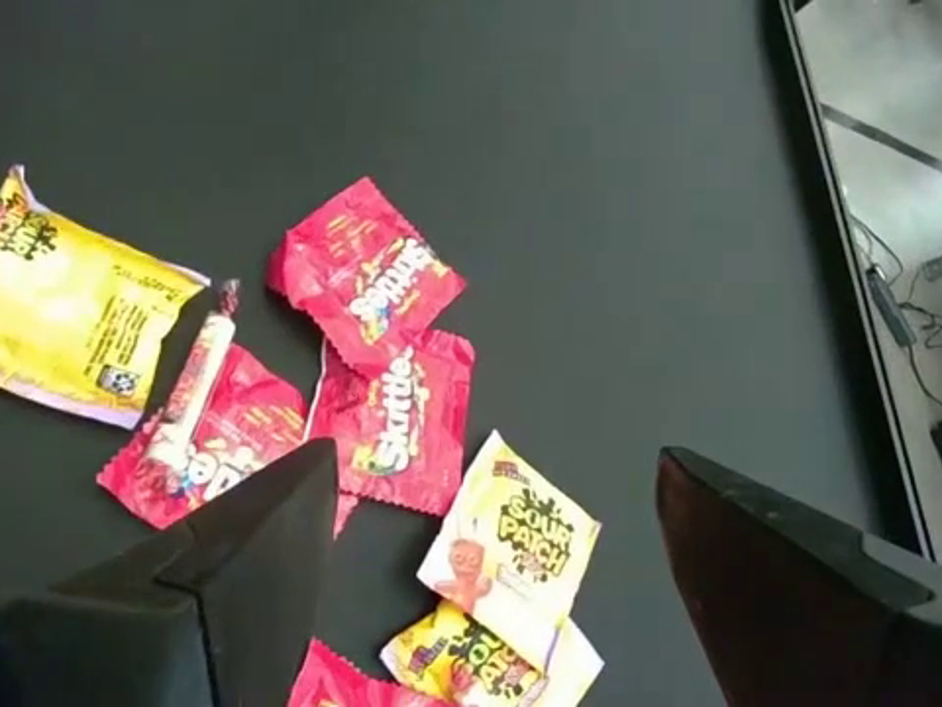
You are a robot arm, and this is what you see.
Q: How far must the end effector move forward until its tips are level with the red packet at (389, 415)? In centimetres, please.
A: 14.5 cm.
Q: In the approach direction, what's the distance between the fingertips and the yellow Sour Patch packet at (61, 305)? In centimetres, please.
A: 11.2 cm.
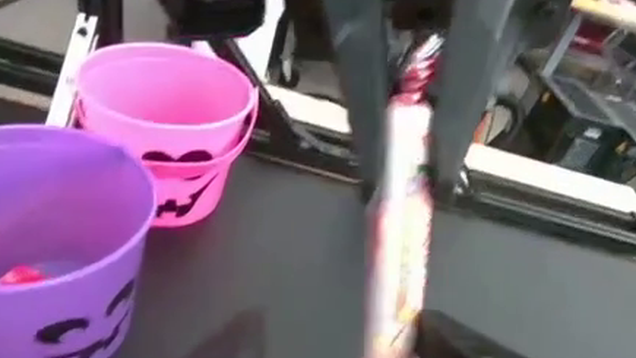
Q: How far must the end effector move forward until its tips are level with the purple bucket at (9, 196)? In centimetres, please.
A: 21.9 cm.
